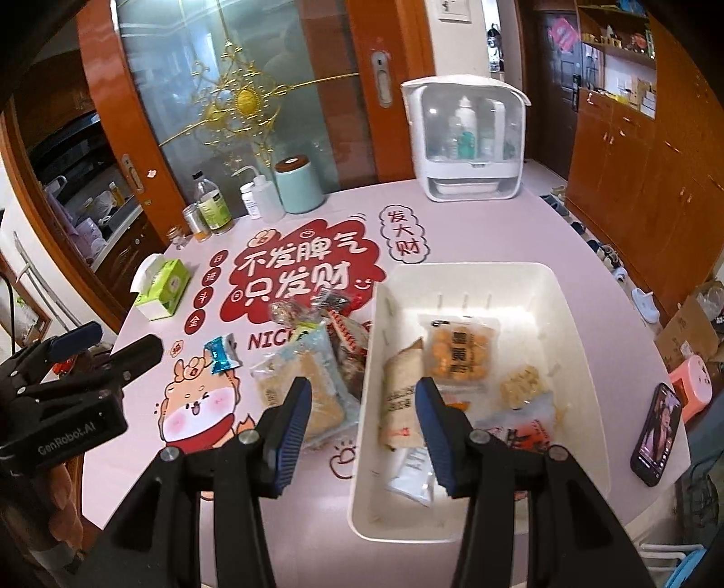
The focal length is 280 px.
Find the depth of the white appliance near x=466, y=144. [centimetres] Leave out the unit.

50.9

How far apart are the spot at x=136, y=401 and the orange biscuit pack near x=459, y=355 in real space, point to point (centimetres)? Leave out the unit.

57.1

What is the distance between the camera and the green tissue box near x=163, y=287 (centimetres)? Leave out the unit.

49.0

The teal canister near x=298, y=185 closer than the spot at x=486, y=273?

No

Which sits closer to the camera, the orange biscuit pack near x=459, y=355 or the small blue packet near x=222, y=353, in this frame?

orange biscuit pack

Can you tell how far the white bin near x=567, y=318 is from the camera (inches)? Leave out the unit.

10.5

